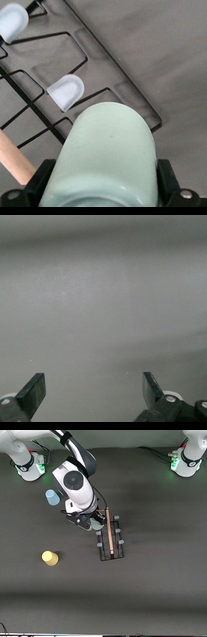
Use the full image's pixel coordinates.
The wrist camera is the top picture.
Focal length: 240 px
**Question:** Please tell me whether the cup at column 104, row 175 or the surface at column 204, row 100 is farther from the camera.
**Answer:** That would be the surface at column 204, row 100.

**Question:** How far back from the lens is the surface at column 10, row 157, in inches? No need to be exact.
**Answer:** I'd estimate 7 in.

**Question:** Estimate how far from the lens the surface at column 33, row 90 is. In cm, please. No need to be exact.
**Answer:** 34 cm from the camera.

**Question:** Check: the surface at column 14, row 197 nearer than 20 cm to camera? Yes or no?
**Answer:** yes

